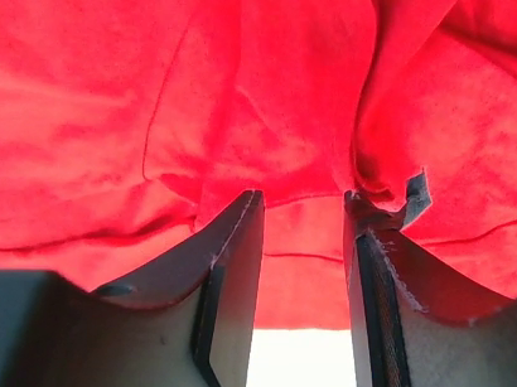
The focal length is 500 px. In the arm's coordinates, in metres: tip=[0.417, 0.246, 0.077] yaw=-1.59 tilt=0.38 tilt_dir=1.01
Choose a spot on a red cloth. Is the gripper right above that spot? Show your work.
Red cloth: pixel (307, 23)
Where the gripper would land: (341, 123)
Error right in the picture: about -0.015 m
Error up in the picture: about 0.036 m
Picture right, in the arm's axes = (cos(yaw), sin(yaw)) = (cos(-1.59), sin(-1.59)) = (-0.019, -1.000)
Picture up, in the arm's axes = (-sin(yaw), cos(yaw)) = (1.000, -0.019)
Move = error right * picture right + error up * picture up = -0.015 * (-0.019, -1.000) + 0.036 * (1.000, -0.019) = (0.036, 0.014) m
Goal = tip + move = (0.417, 0.246) + (0.036, 0.014) = (0.453, 0.260) m
Length of the move = sqrt(0.036^2 + 0.014^2) = 0.039 m
Lined up (within 0.02 m)? 0.039 >= 0.02, so no
